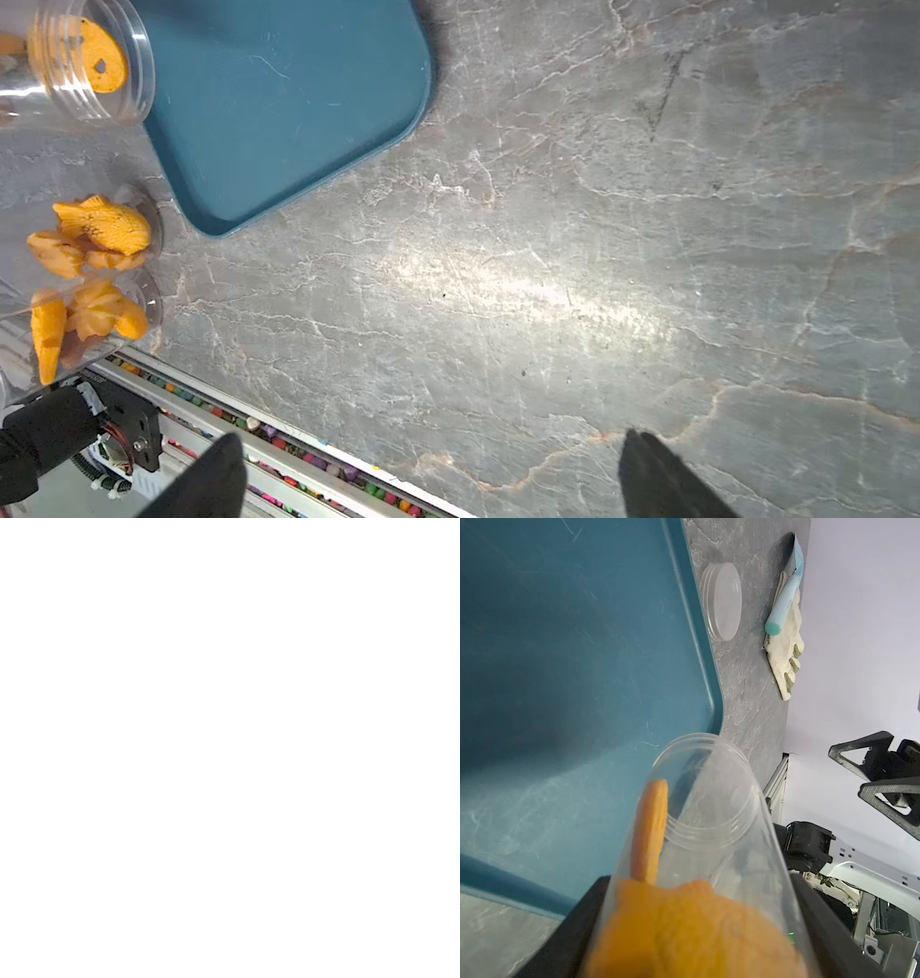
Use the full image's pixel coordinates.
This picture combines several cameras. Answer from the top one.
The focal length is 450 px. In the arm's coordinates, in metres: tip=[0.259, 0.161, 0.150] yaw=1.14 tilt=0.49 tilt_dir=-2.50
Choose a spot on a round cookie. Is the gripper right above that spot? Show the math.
Round cookie: at (103, 58)
Spot straight below the gripper: (558, 254)
Error right in the picture: about -0.195 m
Error up in the picture: about 0.084 m
Picture right, in the arm's axes = (cos(yaw), sin(yaw)) = (cos(1.14), sin(1.14)) = (0.418, 0.909)
Picture up, in the arm's axes = (-sin(yaw), cos(yaw)) = (-0.909, 0.418)
Move = error right * picture right + error up * picture up = -0.195 * (0.418, 0.909) + 0.084 * (-0.909, 0.418) = (-0.158, -0.142) m
Target = tip + move = (0.259, 0.161) + (-0.158, -0.142) = (0.101, 0.019) m
Distance to move = sqrt((-0.158)^2 + (-0.142)^2) = 0.212 m
Lined up (within 0.02 m)? 0.212 >= 0.02, so no
